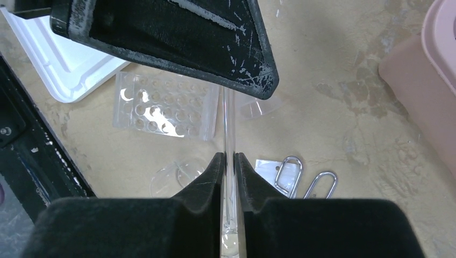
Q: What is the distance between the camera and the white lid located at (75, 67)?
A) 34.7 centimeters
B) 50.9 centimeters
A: A) 34.7 centimeters
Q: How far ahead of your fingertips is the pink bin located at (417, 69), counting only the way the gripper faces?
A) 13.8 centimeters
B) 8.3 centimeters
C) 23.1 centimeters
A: B) 8.3 centimeters
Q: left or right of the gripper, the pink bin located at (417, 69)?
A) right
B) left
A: A) right
